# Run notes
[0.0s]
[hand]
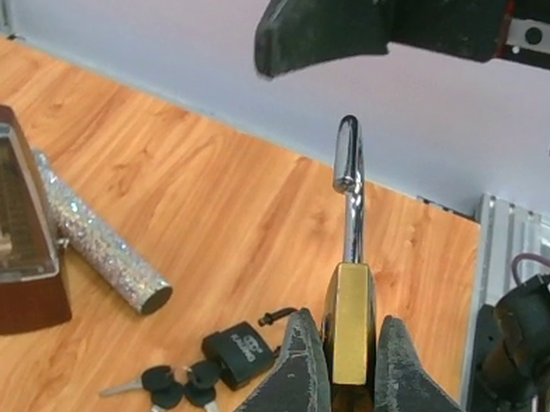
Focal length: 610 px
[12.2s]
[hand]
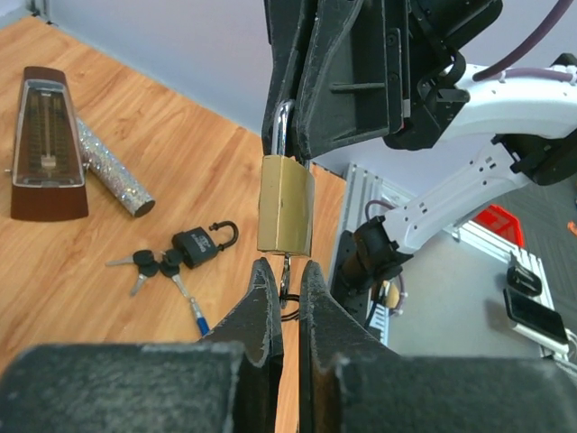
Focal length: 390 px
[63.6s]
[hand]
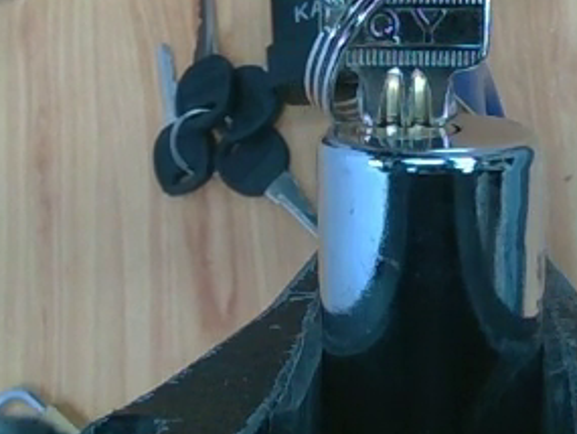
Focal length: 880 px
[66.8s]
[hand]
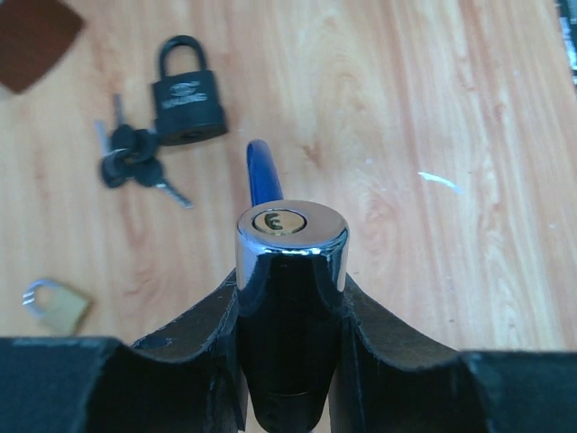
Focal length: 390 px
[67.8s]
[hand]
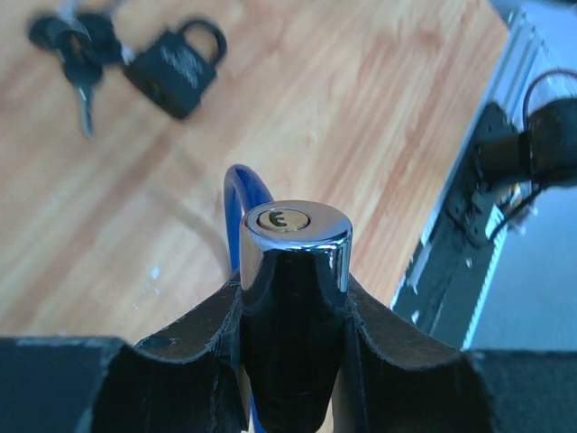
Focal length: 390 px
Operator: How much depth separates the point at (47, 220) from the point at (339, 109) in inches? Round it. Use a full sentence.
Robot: The additional distance from the camera to the point at (339, 109), beyond the point at (47, 220), is 5in.
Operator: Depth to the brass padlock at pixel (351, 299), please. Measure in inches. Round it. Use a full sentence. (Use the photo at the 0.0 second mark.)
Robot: The brass padlock at pixel (351, 299) appears at a camera distance of 5in.
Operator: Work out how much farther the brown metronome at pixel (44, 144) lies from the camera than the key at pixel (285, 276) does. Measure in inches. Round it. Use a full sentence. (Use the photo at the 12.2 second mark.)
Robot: How much farther the brown metronome at pixel (44, 144) is than the key at pixel (285, 276) from the camera: 13in.
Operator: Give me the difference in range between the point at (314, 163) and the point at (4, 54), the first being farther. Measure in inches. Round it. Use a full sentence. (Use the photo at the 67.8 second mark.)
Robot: Subtracting the depth of the point at (4, 54) from that of the point at (314, 163) gives 4in.
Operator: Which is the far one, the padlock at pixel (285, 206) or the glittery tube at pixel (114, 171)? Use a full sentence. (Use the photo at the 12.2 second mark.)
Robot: Of the padlock at pixel (285, 206) and the glittery tube at pixel (114, 171), the more remote from the camera is the glittery tube.
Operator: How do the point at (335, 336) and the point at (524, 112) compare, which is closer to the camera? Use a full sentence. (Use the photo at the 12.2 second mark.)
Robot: Between the point at (335, 336) and the point at (524, 112), the one that comes first in depth is the point at (335, 336).
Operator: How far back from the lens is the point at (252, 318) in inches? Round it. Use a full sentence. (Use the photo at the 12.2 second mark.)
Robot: The camera sees the point at (252, 318) at a depth of 3in.
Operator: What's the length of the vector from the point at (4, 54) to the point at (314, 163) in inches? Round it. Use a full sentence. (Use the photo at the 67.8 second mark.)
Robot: The point at (4, 54) and the point at (314, 163) sit about 10in from each other.
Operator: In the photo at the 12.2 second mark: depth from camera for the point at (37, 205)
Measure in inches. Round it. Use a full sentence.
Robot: The distance between the lens and the point at (37, 205) is 20in.
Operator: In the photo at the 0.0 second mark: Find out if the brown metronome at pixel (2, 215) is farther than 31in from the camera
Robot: No.
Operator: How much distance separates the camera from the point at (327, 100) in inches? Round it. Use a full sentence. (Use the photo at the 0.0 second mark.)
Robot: Along the camera's viewing axis, the point at (327, 100) is 33in out.
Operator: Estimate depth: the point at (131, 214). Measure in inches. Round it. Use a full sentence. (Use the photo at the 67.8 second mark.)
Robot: The point at (131, 214) appears at a camera distance of 11in.
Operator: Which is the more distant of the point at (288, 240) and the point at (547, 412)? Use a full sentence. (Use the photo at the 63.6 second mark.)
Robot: Looking at the point at (288, 240) and the point at (547, 412), the one further back is the point at (288, 240).
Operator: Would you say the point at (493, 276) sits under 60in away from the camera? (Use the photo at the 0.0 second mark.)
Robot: Yes.
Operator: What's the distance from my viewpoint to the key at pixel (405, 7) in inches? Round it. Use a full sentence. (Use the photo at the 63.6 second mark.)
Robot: The camera is separated from the key at pixel (405, 7) by 3in.
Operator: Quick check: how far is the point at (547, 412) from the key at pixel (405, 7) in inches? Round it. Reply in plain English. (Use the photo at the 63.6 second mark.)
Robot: Straight-line distance, the point at (547, 412) to the key at pixel (405, 7): 2in.
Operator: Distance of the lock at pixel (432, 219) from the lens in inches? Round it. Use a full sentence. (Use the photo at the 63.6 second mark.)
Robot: In camera coordinates, the lock at pixel (432, 219) has a depth of 3in.
